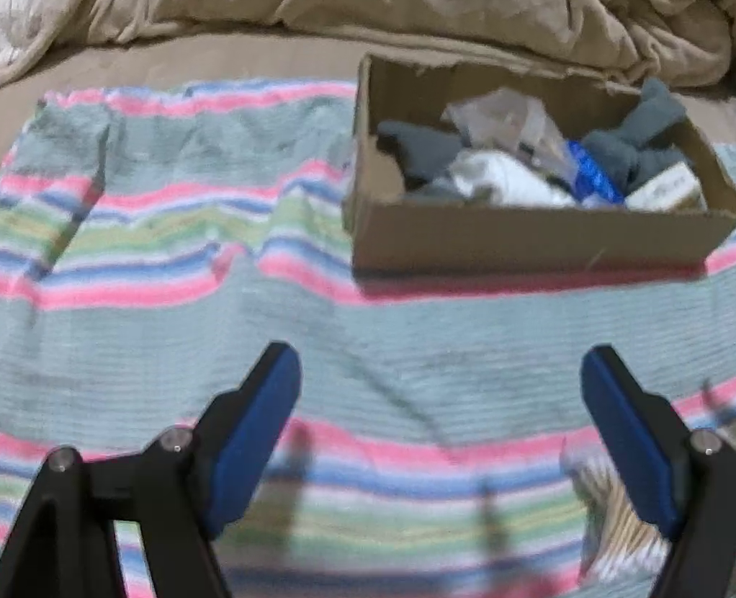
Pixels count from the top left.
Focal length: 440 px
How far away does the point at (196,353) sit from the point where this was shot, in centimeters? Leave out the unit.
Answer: 19.3
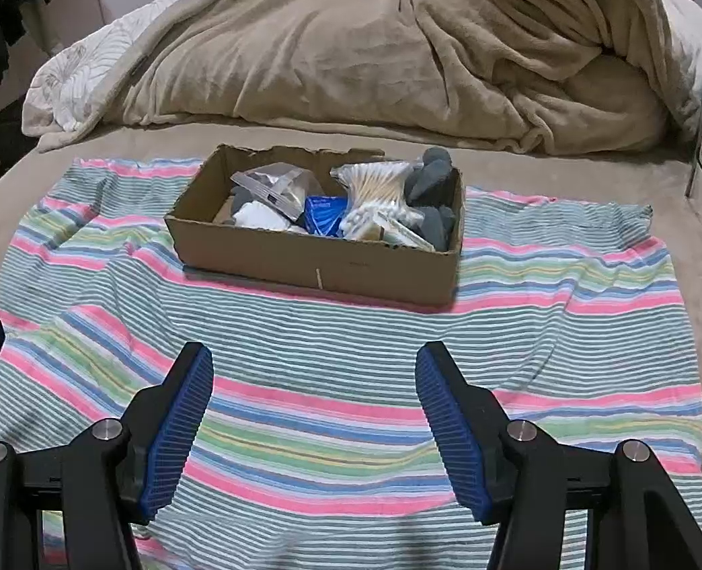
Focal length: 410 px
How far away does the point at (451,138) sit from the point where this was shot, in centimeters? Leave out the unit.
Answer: 57.0
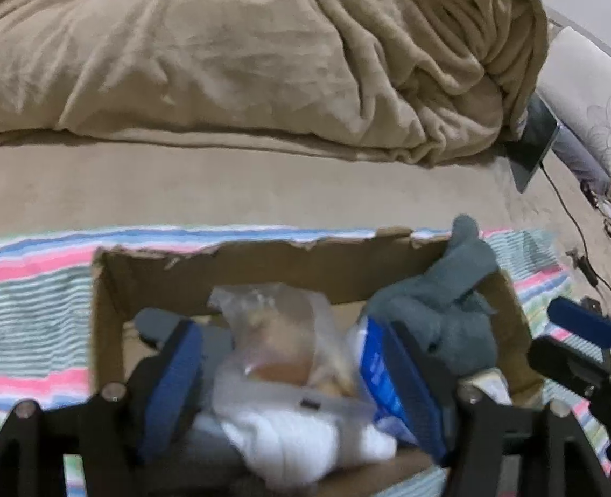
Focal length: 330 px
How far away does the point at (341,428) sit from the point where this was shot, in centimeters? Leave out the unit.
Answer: 13.8
